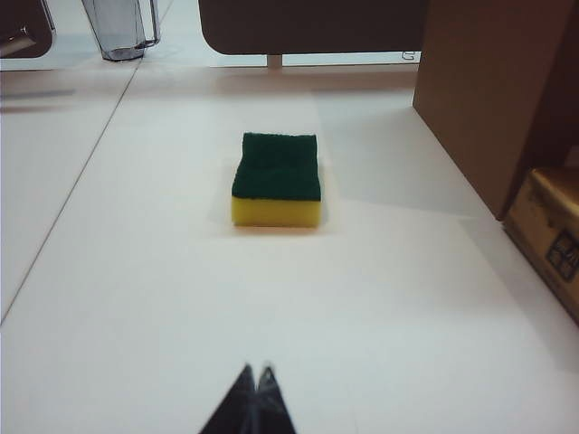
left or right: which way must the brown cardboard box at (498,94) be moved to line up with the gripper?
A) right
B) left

B) left

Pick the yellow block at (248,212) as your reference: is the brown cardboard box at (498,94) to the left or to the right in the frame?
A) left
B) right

B) right

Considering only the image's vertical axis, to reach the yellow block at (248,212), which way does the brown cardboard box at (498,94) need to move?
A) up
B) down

B) down

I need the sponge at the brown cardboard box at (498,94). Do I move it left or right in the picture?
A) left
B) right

B) right

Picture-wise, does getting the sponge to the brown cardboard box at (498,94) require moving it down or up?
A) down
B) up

B) up

